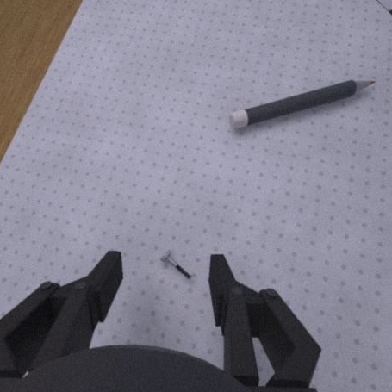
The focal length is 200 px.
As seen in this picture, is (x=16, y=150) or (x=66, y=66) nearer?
(x=16, y=150)

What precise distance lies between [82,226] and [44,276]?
48 mm

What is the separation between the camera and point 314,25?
211mm

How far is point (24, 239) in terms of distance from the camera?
0.159 meters

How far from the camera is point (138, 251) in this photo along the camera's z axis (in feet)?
0.507

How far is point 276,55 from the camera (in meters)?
0.202

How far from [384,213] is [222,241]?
124 mm

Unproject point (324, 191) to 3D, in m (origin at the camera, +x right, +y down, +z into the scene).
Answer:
(0.101, -0.003, 0.165)

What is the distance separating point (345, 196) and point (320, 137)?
0.053m

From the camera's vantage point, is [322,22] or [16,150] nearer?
[16,150]

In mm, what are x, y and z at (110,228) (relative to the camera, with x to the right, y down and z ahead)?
(-72, 28, 160)

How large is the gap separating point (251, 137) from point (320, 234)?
9.5 centimetres

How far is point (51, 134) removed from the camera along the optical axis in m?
0.185

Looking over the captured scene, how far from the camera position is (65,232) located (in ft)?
0.524

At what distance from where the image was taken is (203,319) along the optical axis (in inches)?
5.57

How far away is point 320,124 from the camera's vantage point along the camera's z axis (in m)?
0.181
